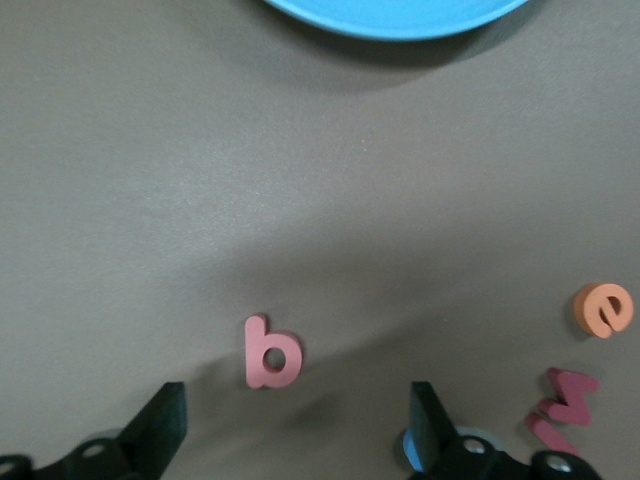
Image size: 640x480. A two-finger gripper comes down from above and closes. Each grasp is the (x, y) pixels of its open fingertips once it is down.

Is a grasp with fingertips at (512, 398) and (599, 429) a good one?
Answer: Yes

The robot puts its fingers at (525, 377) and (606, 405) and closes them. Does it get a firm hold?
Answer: Yes

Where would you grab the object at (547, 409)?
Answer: [[505, 399], [606, 427]]

